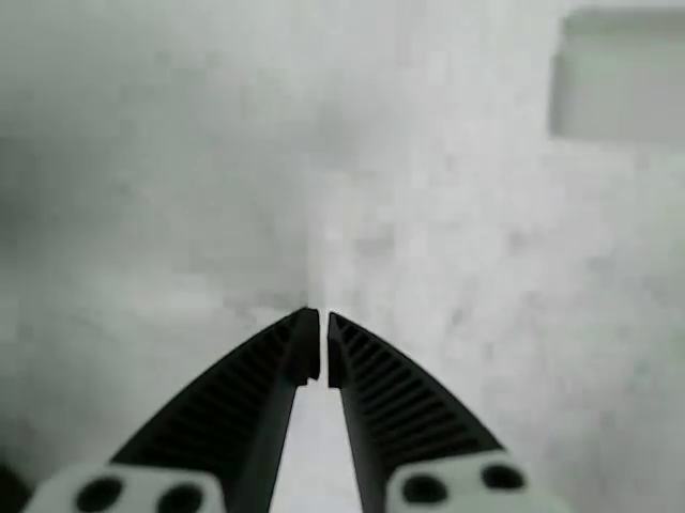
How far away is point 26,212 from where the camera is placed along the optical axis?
7.11 inches

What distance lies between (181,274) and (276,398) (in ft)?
0.335

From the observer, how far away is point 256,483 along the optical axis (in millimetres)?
89

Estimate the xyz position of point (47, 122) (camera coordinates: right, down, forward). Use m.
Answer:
(-0.102, -0.047, 0.168)

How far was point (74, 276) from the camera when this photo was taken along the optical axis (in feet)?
0.627

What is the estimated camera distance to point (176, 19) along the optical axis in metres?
0.153

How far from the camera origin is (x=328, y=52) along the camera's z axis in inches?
6.25

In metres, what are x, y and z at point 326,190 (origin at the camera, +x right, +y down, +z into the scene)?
(-0.006, -0.024, 0.176)

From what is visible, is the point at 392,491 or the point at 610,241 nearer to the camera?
the point at 392,491

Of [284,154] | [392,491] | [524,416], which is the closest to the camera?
[392,491]

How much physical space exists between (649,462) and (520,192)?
0.154m

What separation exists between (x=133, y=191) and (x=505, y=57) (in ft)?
0.450

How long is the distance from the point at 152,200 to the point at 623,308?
0.613 ft

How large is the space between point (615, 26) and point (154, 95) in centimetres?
15.0

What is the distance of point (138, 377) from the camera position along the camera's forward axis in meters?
0.212

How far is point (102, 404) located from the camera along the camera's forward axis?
21.9 centimetres

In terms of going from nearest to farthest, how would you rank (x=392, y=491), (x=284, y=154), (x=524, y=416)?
(x=392, y=491)
(x=284, y=154)
(x=524, y=416)

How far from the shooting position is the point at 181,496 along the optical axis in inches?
2.86

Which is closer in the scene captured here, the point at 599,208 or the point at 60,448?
the point at 599,208

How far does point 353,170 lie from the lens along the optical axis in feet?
0.566

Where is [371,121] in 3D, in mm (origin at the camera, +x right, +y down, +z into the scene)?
(10, -47, 166)

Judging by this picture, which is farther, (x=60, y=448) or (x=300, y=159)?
(x=60, y=448)

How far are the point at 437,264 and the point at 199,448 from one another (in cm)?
12.3
